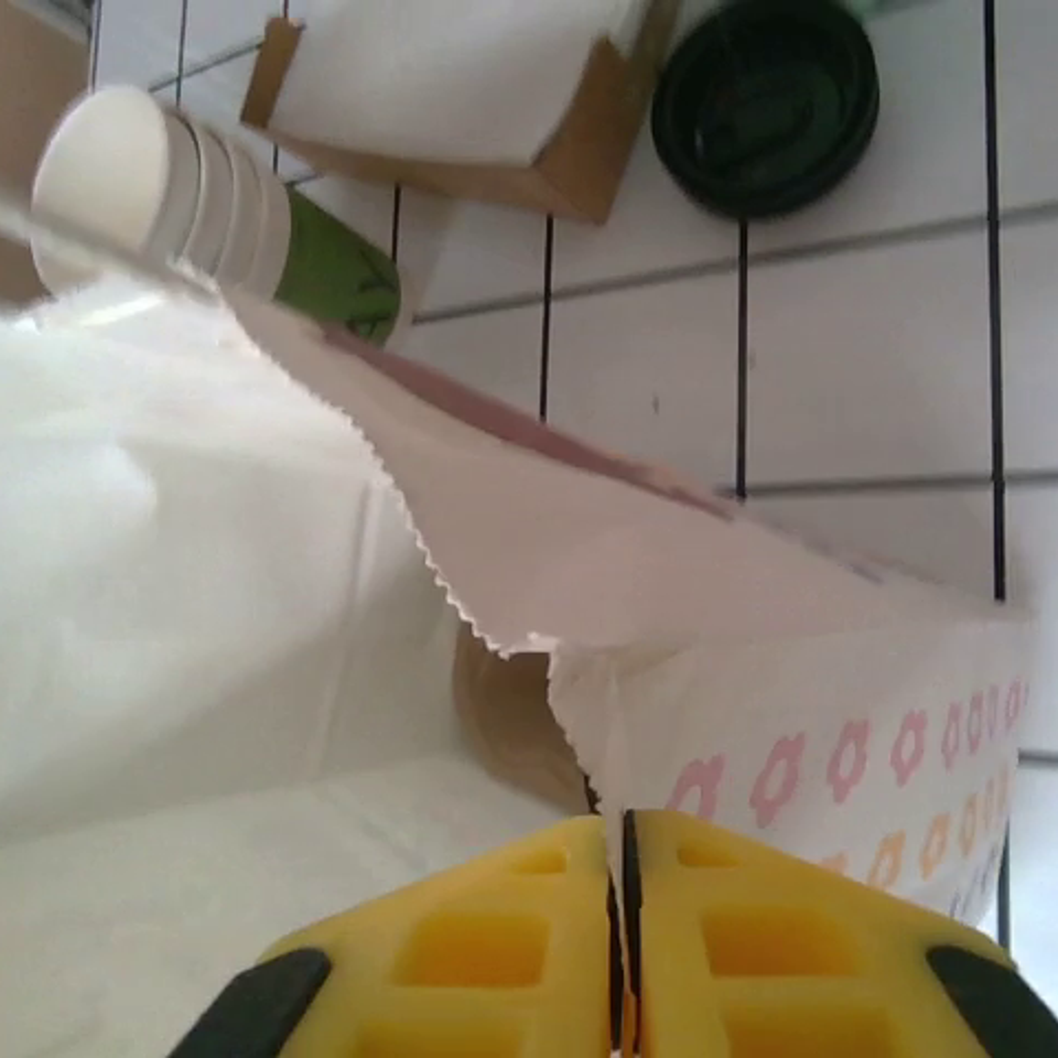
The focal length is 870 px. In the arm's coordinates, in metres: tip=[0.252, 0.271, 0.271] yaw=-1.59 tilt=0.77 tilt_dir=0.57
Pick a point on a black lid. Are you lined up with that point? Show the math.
Black lid: pixel (765, 109)
Where the gripper would land if lowered straight down: (727, 818)
Offset right in the picture: about -0.053 m (measured in the arm's xy plane; from this camera angle, the point appears right of the landing spot)
Offset up in the picture: about 0.251 m
Picture right, in the arm's axes = (cos(yaw), sin(yaw)) = (cos(-1.59), sin(-1.59)) = (-0.019, -1.000)
Picture up, in the arm's axes = (-sin(yaw), cos(yaw)) = (1.000, -0.019)
Move = offset right * picture right + offset up * picture up = -0.053 * (-0.019, -1.000) + 0.251 * (1.000, -0.019) = (0.252, 0.048) m
Goal = tip + move = (0.252, 0.271) + (0.252, 0.048) = (0.504, 0.319) m
Distance to move = sqrt(0.252^2 + 0.048^2) = 0.257 m
Lined up (within 0.02 m)? 0.257 >= 0.02, so no
